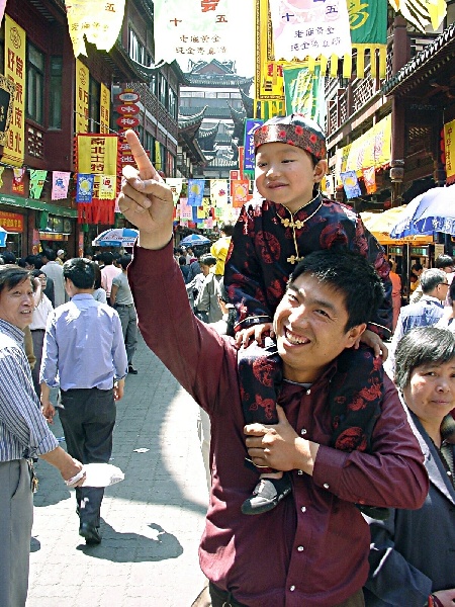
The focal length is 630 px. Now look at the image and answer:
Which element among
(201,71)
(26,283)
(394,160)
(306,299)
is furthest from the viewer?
(201,71)

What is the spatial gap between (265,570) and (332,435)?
1.41ft

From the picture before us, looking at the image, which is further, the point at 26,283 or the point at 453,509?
the point at 26,283

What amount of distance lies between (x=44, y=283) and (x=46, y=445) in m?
6.75

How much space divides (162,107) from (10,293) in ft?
99.4

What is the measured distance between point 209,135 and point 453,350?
189 ft

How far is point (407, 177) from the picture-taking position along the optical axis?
1495 centimetres

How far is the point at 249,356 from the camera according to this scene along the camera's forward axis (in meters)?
1.92

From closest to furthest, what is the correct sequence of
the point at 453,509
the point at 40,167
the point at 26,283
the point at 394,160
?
the point at 453,509
the point at 26,283
the point at 394,160
the point at 40,167

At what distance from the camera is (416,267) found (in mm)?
14945

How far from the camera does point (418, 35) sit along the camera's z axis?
44.7 ft

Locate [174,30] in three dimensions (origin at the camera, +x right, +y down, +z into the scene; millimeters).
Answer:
(-688, -3530, 8156)

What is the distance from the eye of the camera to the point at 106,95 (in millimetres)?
21844

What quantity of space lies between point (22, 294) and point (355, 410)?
2797 mm

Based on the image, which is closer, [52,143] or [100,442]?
[100,442]

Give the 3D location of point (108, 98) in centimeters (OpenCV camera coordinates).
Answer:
(-419, -722, 2219)

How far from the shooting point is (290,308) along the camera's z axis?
1906 mm

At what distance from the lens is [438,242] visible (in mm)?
12555

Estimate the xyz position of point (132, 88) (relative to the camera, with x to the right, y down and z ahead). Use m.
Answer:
(-3.81, -8.65, 25.36)

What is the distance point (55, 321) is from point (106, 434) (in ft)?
3.33

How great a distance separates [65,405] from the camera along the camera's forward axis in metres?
5.00

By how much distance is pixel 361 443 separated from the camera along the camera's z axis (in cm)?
185

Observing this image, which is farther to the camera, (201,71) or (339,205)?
(201,71)
